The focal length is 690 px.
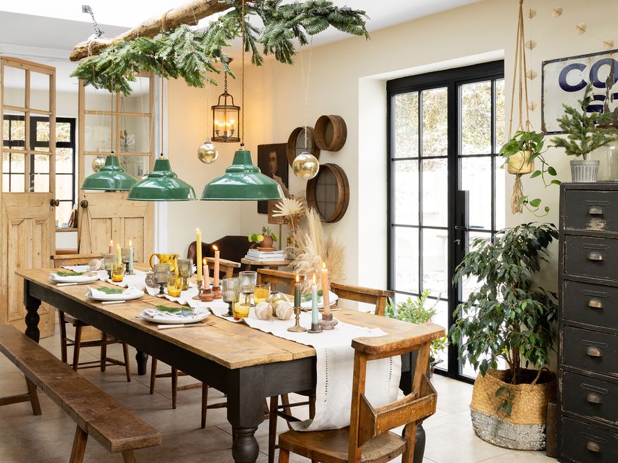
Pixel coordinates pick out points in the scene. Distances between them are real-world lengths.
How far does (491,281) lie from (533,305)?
11.4 inches

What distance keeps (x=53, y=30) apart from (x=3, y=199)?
5.19 ft

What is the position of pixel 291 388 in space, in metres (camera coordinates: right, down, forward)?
(-0.07, 0.60, 2.64)

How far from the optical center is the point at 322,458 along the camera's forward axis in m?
2.53

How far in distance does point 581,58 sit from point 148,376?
3.79 m

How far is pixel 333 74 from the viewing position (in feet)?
19.3

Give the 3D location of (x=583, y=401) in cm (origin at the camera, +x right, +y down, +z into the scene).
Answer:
(140, 86, 348)

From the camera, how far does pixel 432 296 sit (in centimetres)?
534

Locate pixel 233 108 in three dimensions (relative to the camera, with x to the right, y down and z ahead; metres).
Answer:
(-0.73, -1.19, 6.67)

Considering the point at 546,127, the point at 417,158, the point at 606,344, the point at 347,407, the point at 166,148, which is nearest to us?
the point at 347,407

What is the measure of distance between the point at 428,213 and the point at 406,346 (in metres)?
3.00

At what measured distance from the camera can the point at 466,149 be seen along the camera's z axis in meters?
5.04

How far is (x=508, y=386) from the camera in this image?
3.82 metres

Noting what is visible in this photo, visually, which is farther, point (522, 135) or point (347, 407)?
point (522, 135)

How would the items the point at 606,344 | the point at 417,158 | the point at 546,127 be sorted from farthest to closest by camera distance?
the point at 417,158 → the point at 546,127 → the point at 606,344

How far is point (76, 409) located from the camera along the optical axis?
9.61 ft

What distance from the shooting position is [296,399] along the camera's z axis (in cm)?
464

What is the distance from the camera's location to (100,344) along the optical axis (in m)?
5.03

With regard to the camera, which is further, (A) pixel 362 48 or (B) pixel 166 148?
(B) pixel 166 148

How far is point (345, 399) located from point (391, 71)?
327 centimetres

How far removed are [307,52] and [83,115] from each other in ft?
7.06

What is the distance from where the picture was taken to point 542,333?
388 cm
